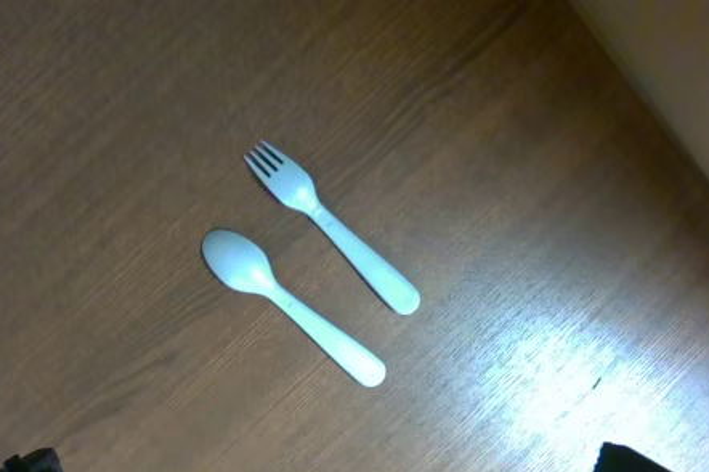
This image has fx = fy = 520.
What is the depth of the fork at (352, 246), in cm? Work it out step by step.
Real size ≈ 15.8 cm
Opposite edges: (254, 148), (414, 308)
Size in the image = sqrt((414 - 254)^2 + (308 - 148)^2) = 226 px
Distance = focal length * real size / size in the image = 520 * 15.8 / 226 = 36.4 cm
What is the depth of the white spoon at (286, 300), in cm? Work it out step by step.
Real size ≈ 16.1 cm
Opposite edges: (205, 236), (383, 378)
Size in the image = sqrt((383 - 205)^2 + (378 - 236)^2) = 228 px
Distance = focal length * real size / size in the image = 520 * 16.1 / 228 = 36.7 cm
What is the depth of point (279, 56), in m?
0.352
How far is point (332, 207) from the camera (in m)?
0.365
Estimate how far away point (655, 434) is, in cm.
41.4
